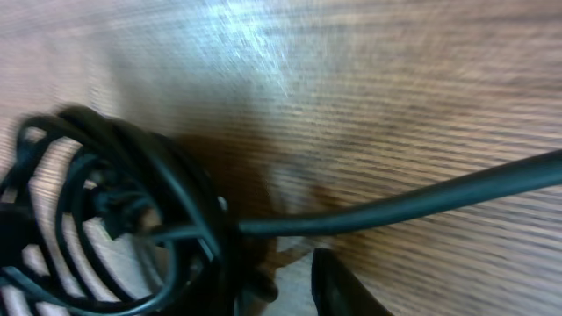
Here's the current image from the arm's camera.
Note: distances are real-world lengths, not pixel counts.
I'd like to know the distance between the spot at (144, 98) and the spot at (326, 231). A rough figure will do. about 10 centimeters
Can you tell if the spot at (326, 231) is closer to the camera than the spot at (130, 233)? yes
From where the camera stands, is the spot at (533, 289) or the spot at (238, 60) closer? the spot at (533, 289)
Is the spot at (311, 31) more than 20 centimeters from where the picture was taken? no
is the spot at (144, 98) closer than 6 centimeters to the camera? no
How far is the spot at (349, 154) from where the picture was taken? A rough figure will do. about 9 centimeters
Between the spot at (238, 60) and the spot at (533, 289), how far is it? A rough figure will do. about 11 centimeters
